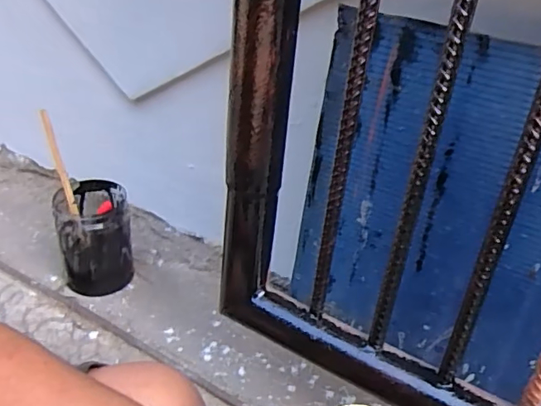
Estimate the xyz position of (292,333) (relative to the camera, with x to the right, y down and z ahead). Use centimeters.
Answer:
(2.1, 12.0, 46.0)

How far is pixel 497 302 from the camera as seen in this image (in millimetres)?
460

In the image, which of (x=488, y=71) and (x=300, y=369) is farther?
(x=300, y=369)

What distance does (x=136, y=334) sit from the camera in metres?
0.63

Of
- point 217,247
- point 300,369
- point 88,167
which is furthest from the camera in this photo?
point 88,167

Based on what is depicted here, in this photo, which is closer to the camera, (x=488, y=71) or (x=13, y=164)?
(x=488, y=71)

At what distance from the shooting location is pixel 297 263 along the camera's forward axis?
570 mm

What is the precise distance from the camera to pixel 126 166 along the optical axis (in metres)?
0.78

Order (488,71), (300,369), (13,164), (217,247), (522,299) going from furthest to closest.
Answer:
(13,164) > (217,247) > (300,369) > (522,299) > (488,71)

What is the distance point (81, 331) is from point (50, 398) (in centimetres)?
27.8

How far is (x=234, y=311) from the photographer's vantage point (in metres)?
0.49

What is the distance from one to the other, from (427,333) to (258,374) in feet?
0.67

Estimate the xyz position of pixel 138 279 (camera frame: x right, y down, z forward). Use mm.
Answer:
(-184, 107, 718)

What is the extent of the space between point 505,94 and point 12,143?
2.793 ft

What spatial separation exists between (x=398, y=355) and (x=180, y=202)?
42.9 cm

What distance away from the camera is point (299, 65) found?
0.56 m

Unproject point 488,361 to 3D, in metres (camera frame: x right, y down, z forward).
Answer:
(0.214, 0.156, 0.482)

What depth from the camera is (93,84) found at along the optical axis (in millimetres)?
763

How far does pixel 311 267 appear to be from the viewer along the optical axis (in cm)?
56.7

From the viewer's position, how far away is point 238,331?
64.9 cm

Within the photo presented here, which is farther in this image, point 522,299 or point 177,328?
point 177,328

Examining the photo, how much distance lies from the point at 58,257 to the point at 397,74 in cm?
56.7

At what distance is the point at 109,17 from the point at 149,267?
0.35 meters
